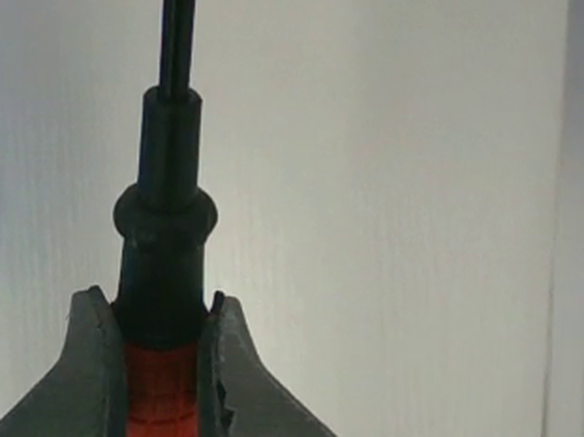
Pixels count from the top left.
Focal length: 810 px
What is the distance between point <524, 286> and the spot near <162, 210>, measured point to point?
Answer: 315 millimetres
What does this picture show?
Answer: Grey gripper fingers hold a black and red object upright in the picture, against a plain pale surface.
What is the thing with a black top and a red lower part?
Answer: Possibly a tool with a handle
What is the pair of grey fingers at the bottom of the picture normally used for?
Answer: Gripping and holding things
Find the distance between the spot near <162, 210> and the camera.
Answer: 124 millimetres
